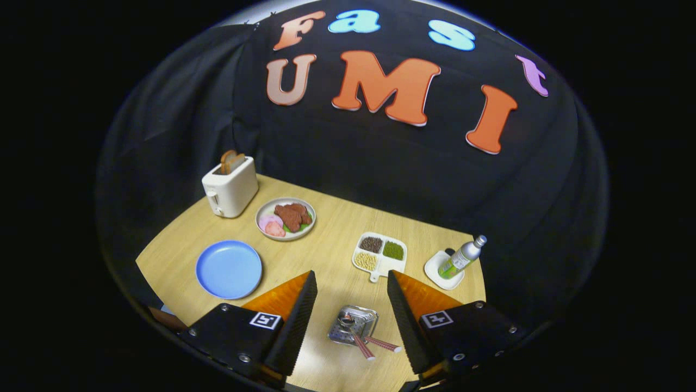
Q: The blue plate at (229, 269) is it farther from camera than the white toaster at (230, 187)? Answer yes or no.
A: No
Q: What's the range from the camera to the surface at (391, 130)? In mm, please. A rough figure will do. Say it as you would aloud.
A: Five hundred fifty-five millimetres
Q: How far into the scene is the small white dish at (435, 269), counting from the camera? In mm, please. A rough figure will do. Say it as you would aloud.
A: Four hundred forty-eight millimetres
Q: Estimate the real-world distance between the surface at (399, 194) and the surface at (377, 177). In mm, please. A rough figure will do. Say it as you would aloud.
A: One hundred twenty millimetres
